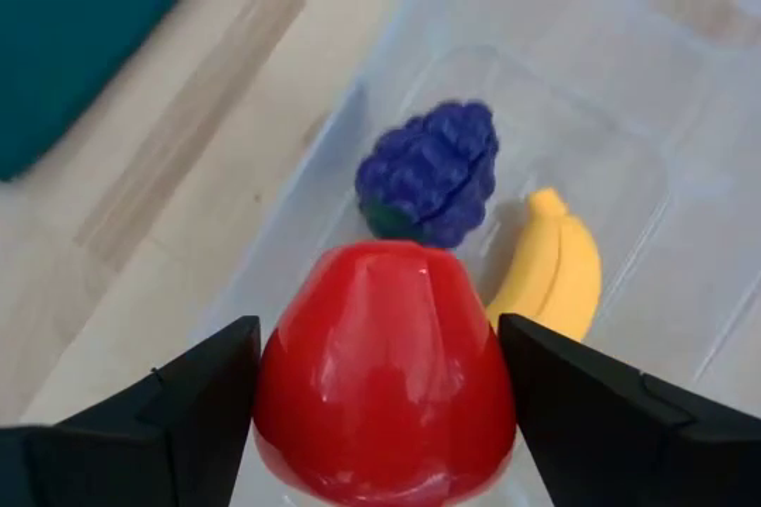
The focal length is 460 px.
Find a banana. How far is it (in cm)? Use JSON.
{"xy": [550, 290], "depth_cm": 16.4}
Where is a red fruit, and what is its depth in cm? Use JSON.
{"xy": [384, 410], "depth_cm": 7.0}
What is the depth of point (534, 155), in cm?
19.9
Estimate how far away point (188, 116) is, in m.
0.204
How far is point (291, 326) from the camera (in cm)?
7.8
